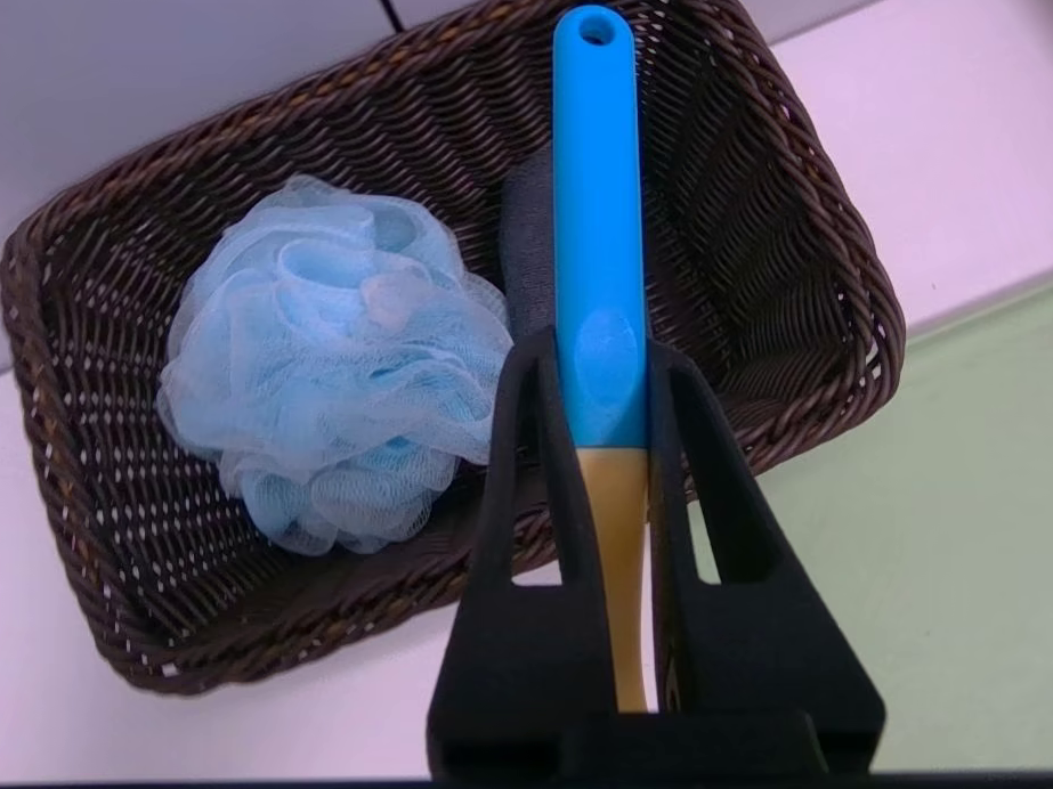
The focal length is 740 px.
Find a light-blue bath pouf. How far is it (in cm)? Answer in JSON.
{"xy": [329, 358], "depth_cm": 24.0}
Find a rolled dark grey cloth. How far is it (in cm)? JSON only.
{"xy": [525, 245], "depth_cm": 30.8}
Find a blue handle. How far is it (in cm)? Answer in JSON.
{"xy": [596, 176], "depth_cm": 11.3}
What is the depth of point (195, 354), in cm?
24.8
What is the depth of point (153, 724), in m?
0.347
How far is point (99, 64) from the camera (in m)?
0.245
